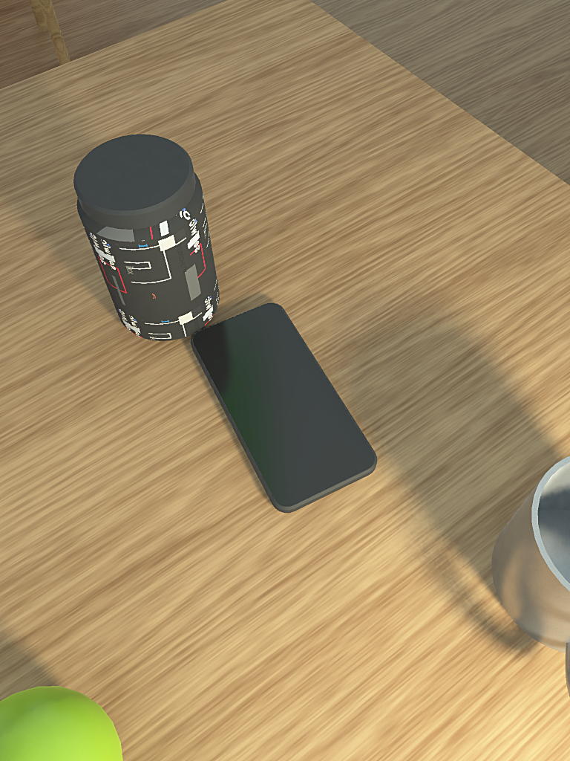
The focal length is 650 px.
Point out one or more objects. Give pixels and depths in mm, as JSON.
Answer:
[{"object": "phone", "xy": [283, 407], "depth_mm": 447}]

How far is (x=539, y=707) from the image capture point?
1.157 feet

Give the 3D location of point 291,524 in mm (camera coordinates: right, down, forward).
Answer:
(4, 91, 411)

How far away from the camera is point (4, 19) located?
1957mm

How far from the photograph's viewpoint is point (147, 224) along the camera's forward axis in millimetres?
389

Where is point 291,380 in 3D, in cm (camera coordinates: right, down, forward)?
(0.4, 0.0, 45.8)

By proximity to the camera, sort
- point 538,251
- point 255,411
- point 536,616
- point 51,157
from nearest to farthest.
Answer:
point 536,616, point 255,411, point 538,251, point 51,157

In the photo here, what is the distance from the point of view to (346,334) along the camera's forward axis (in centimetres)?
48.8

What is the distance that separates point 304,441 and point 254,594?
103 millimetres

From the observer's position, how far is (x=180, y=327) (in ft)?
1.55

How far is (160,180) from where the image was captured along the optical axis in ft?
1.29

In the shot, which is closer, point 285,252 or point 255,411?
point 255,411

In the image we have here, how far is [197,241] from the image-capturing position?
424mm

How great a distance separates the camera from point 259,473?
1.383 ft

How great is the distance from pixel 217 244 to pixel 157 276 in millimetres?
129

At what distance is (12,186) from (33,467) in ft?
0.94

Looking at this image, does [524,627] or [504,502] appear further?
[504,502]

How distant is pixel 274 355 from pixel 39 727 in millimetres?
269
